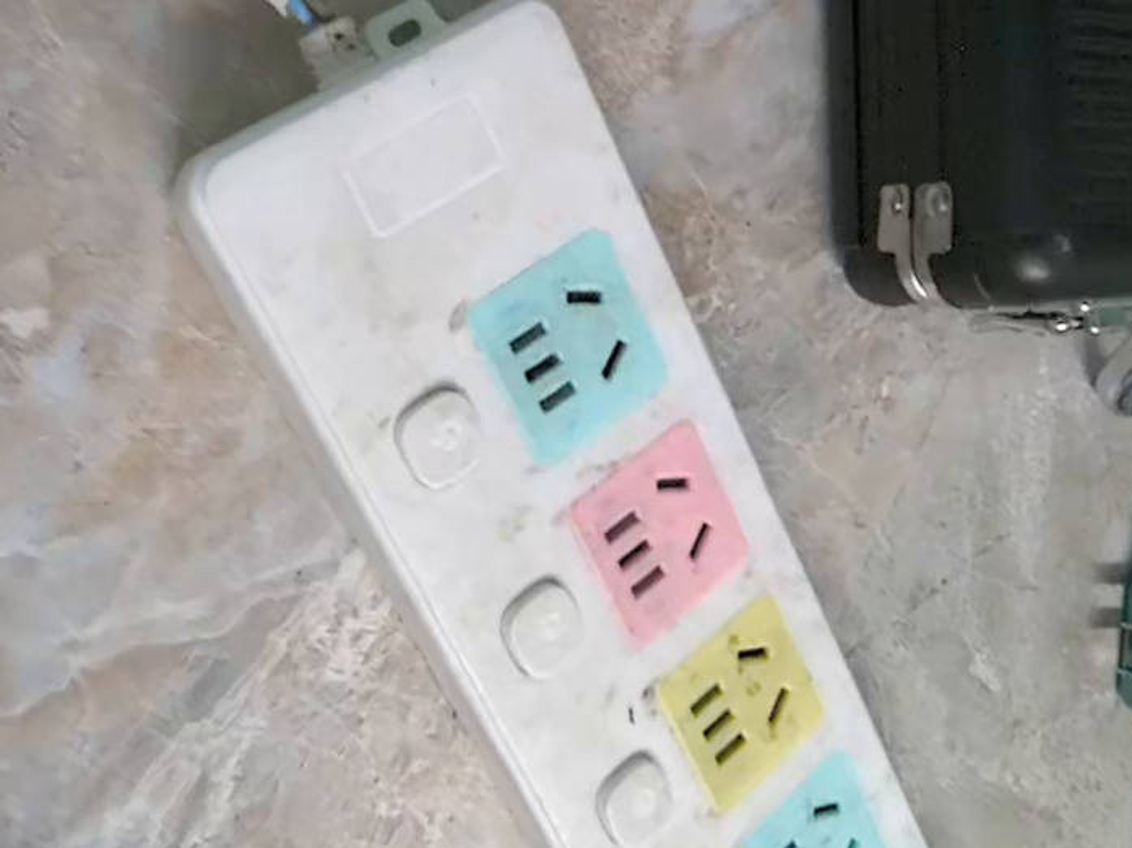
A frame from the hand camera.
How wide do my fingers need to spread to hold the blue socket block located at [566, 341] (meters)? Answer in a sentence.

A gripper closing on the blue socket block located at [566, 341] needs an opening of about 0.032 meters.

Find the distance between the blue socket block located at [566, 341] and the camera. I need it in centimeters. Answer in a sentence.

The blue socket block located at [566, 341] sits 21.7 centimeters from the camera.

